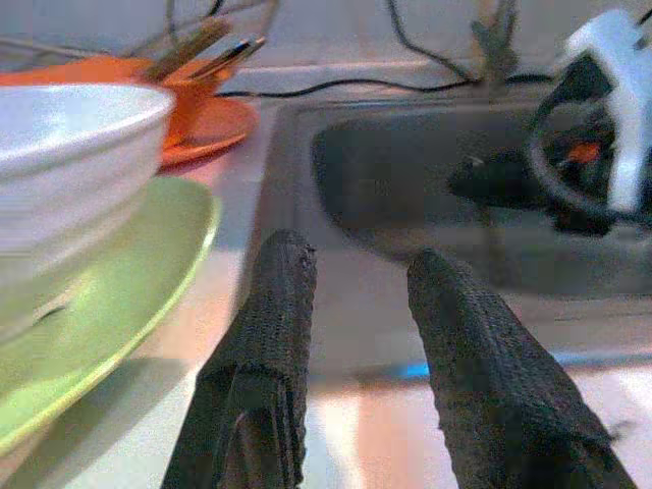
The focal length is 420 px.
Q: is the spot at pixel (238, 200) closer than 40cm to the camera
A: yes
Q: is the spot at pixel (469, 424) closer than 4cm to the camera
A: no
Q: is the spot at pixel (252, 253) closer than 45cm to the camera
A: yes
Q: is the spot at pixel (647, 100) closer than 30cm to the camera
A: yes
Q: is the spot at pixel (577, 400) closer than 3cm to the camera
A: no
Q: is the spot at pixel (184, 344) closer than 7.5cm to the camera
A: no
